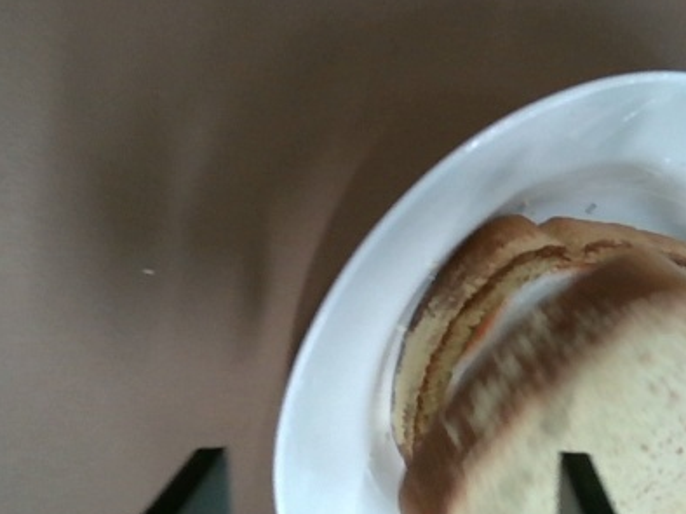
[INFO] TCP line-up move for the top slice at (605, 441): Right 0.05 metres / up 0.00 metres.
